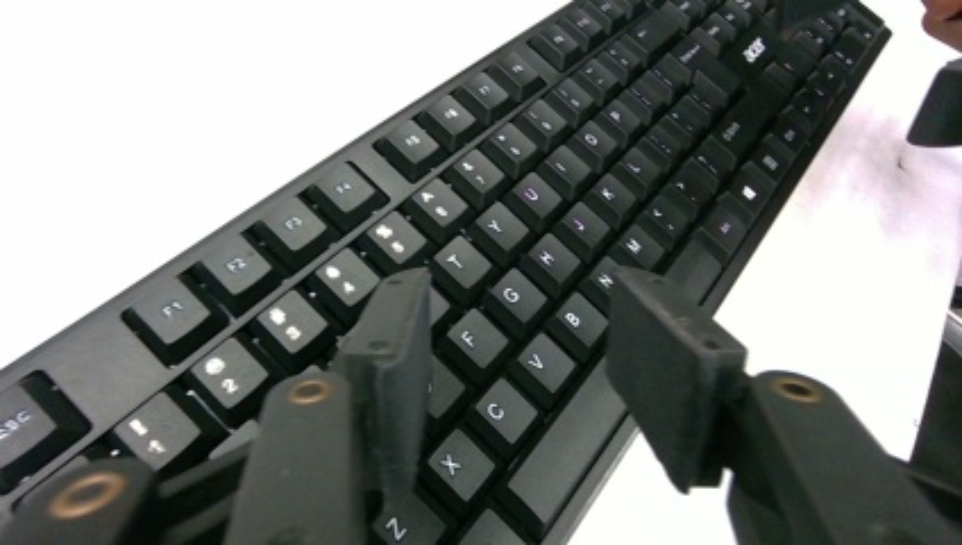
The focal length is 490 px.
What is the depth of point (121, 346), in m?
0.12
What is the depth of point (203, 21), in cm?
19.0
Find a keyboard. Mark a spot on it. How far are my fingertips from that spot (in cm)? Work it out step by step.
Where the fingertips would meet: pixel (522, 305), depth ≈ 11.4 cm
Keyboard: pixel (613, 148), depth ≈ 18.5 cm
Forward = object depth − fingertip depth = 18.5 − 11.4 = 7.1 cm
Right of the fingertips ≈ 4.0 cm
Down from the fingertips ≈ -5.4 cm
Total distance = √(forward² + right² + down²) = √(7.1² + 4.0² + (-5.4)²) = 9.8 cm
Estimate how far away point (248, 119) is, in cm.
17.7
